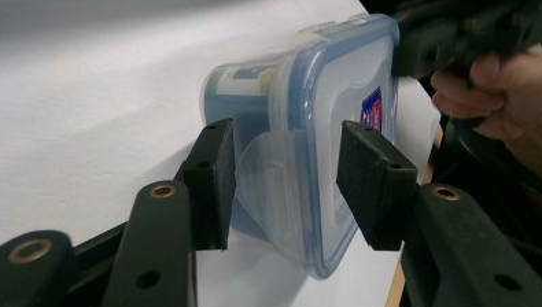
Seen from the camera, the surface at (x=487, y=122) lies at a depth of 24.3 cm.
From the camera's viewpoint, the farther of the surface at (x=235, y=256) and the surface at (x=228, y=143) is the surface at (x=235, y=256).
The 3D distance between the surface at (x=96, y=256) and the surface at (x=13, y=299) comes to 2.1 cm.
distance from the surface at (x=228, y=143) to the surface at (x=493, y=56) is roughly 18.9 cm
